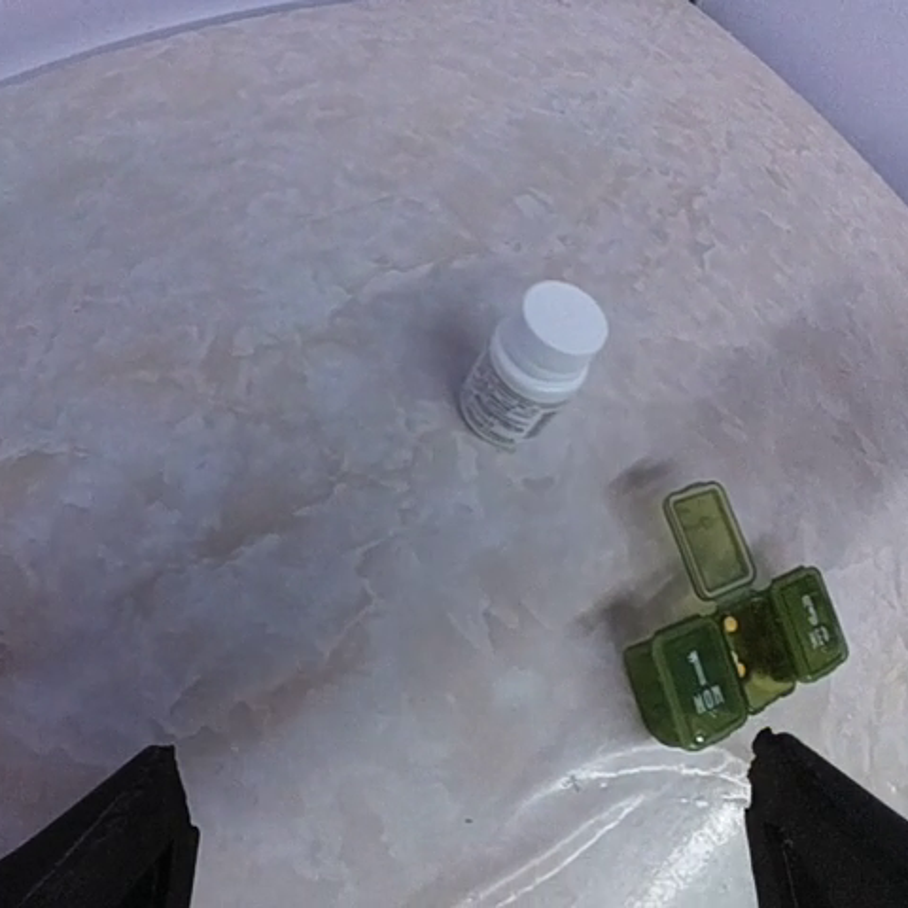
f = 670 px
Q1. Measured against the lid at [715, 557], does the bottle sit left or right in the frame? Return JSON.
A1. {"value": "left"}

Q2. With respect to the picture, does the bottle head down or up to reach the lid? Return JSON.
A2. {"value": "down"}

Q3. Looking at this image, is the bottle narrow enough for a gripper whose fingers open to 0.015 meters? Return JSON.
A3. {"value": false}

